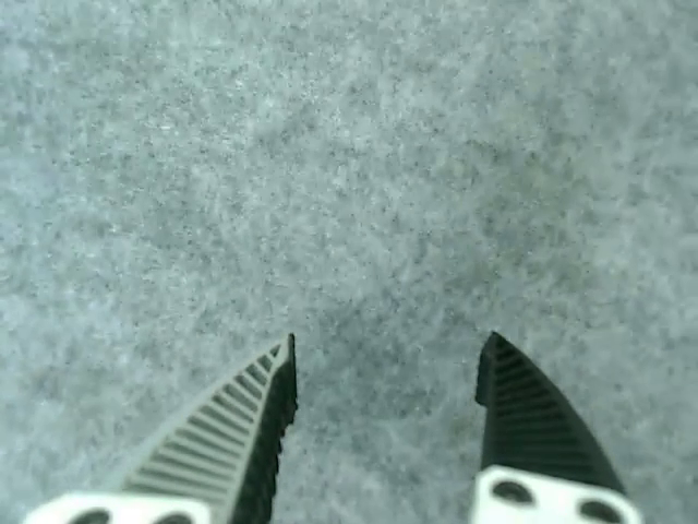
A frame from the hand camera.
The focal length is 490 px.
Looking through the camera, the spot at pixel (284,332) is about 15.0 cm away.
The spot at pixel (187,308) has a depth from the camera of 14.6 cm.
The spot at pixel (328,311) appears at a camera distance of 15.1 cm.
